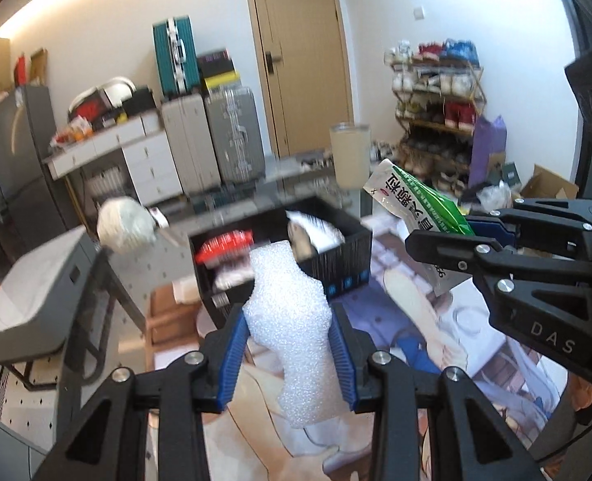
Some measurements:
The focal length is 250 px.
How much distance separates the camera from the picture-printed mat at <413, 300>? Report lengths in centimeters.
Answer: From the viewpoint of this photo, the picture-printed mat at <413, 300> is 25.3 centimeters away.
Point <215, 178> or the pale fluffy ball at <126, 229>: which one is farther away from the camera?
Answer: Of point <215, 178> and the pale fluffy ball at <126, 229>, the more remote from the camera is point <215, 178>.
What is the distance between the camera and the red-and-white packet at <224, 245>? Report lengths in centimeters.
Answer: In this image, the depth of the red-and-white packet at <224, 245> is roughly 24.8 centimeters.
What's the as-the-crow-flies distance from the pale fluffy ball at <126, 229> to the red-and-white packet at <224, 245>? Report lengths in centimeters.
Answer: As the crow flies, the pale fluffy ball at <126, 229> to the red-and-white packet at <224, 245> is 26.6 centimeters.
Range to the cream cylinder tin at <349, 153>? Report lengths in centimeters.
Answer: From the viewpoint of this photo, the cream cylinder tin at <349, 153> is 45.4 centimeters away.
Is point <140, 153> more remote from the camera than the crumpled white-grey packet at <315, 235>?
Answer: Yes
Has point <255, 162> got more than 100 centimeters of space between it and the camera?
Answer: Yes
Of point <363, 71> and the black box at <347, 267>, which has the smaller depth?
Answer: From the camera's viewpoint, the closer of point <363, 71> and the black box at <347, 267> is the black box at <347, 267>.
